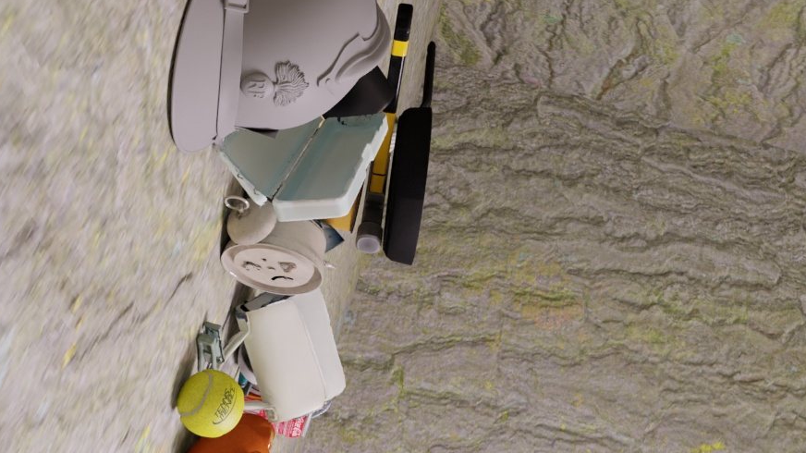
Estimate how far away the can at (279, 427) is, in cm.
121.5
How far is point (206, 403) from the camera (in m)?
0.804
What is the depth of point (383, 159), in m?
1.040
